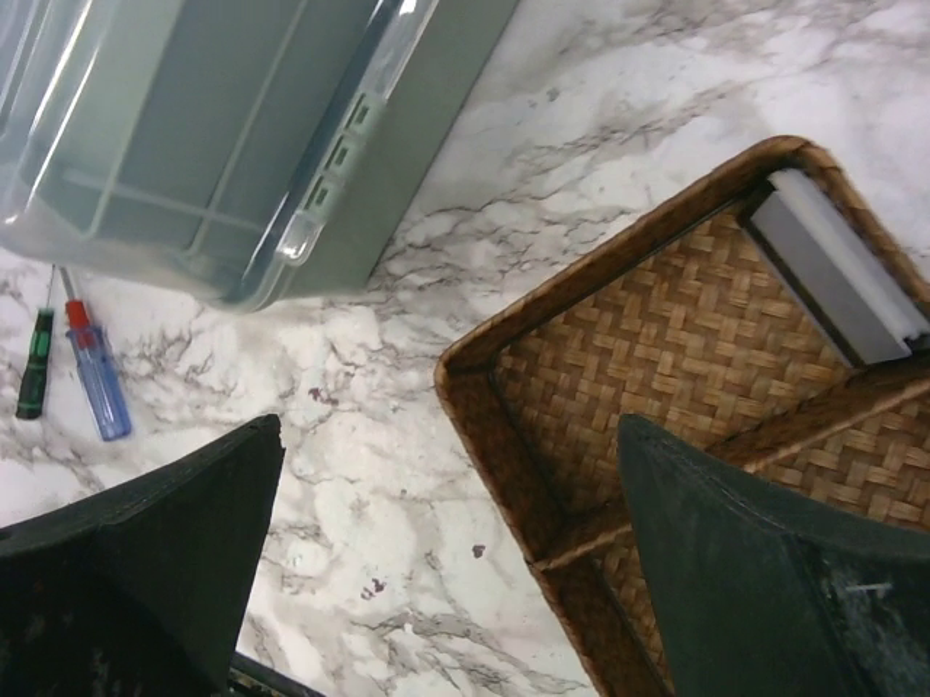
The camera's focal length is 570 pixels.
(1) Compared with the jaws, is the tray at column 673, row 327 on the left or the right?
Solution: Right
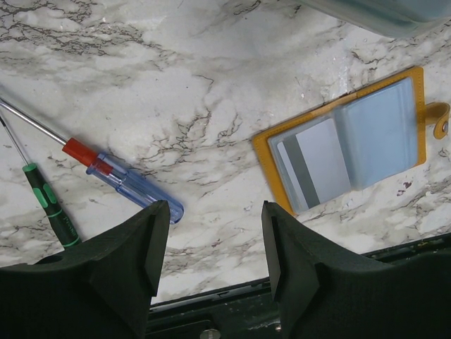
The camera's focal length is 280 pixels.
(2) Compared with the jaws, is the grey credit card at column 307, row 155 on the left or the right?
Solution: Right
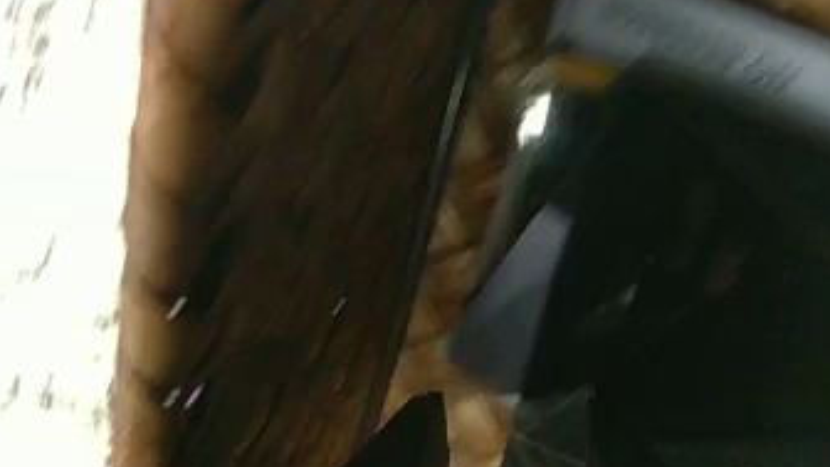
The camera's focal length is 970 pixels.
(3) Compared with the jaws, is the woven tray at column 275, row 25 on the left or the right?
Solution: Left
